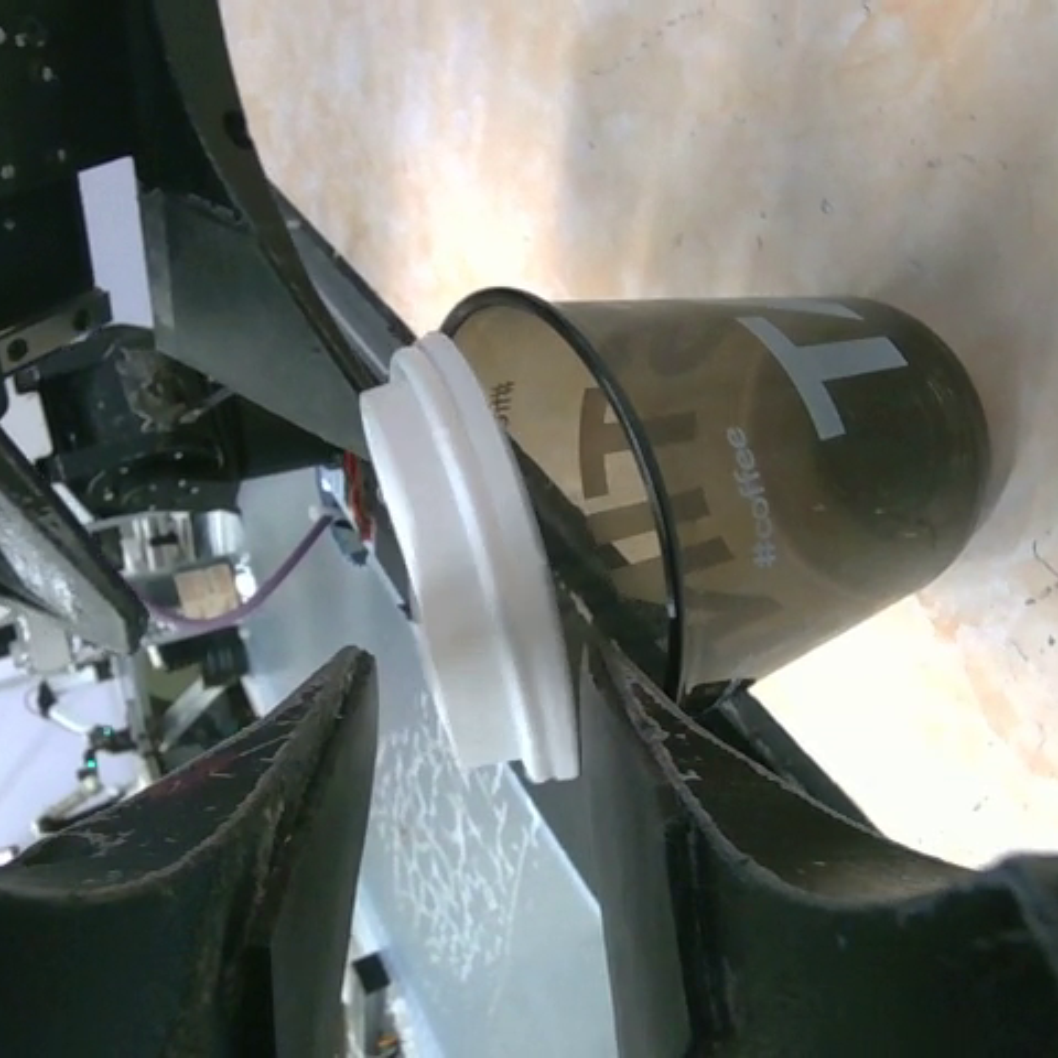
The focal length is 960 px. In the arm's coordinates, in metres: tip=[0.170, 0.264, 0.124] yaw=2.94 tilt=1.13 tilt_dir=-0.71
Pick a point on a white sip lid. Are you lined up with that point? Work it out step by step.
White sip lid: at (486, 618)
Going straight down, the gripper lands at: (952, 534)
Gap right in the image ≈ 0.007 m (as if seen from straight overhead; perspective puts the point's pixel left of the landing spot)
Gap up in the image ≈ 0.013 m (as if seen from straight overhead; perspective puts the point's pixel below the landing spot)
Image right, in the arm's axes = (cos(yaw), sin(yaw)) = (cos(2.94), sin(2.94)) = (-0.980, 0.200)
Image up, in the arm's axes = (-sin(yaw), cos(yaw)) = (-0.200, -0.980)
Move = gap right × image right + gap up × image up = 0.007 × (-0.980, 0.200) + 0.013 × (-0.200, -0.980) = (-0.009, -0.011) m
Goal = tip + move = (0.170, 0.264) + (-0.009, -0.011) = (0.161, 0.253) m
Distance to move = √((-0.009)² + (-0.011)²) = 0.014 m
Lined up (within 0.02 m)? 0.014 < 0.02, so yes
